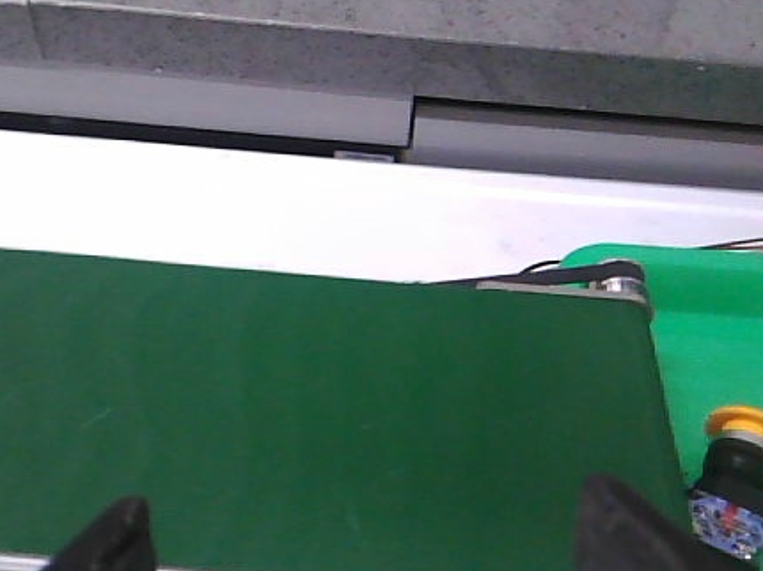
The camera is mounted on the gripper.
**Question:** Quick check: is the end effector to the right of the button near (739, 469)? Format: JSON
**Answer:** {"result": false}

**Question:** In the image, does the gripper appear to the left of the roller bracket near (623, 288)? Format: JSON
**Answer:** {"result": true}

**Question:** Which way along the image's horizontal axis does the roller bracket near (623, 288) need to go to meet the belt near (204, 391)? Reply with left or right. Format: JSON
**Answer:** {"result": "left"}

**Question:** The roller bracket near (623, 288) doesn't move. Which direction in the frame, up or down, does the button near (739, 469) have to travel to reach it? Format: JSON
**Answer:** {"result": "up"}

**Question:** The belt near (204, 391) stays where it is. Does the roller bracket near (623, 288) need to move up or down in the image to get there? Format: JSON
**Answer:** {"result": "down"}

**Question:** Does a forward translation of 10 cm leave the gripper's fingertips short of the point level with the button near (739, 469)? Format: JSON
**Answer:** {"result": true}

